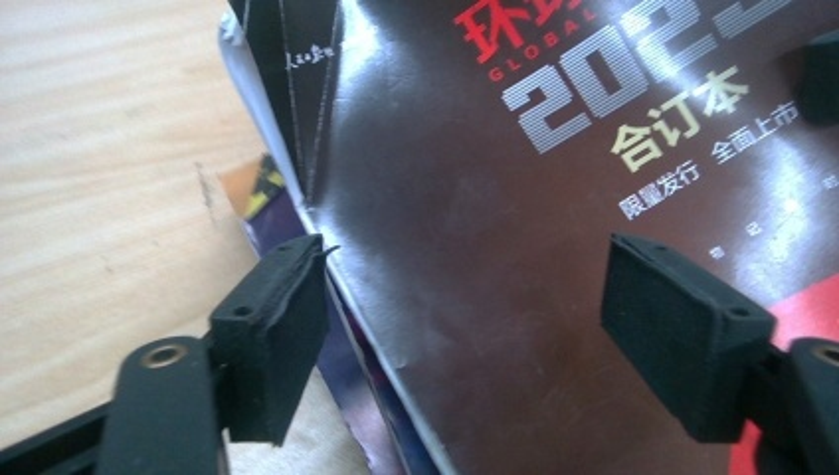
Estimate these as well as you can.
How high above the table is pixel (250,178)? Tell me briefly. Relative to the table, the height of pixel (250,178) is 0.024 meters.
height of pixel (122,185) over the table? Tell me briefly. Pixel (122,185) is 0.000 meters above the table.
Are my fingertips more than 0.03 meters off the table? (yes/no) Yes
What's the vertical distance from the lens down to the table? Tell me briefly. The camera is 0.149 meters above the table.
